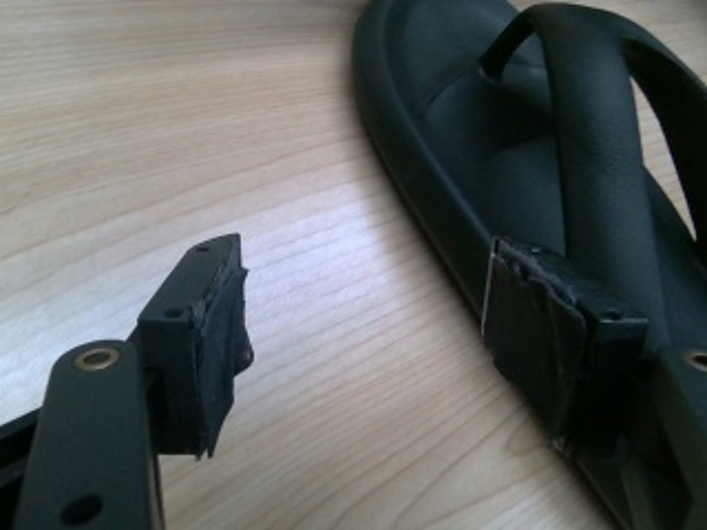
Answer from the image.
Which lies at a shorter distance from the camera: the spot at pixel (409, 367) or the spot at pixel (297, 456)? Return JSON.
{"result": "spot at pixel (297, 456)"}
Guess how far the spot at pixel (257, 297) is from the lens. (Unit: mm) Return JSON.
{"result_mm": 152}
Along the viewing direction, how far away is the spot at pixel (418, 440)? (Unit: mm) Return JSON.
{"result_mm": 153}
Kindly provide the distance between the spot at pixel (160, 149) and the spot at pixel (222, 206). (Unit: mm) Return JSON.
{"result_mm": 29}
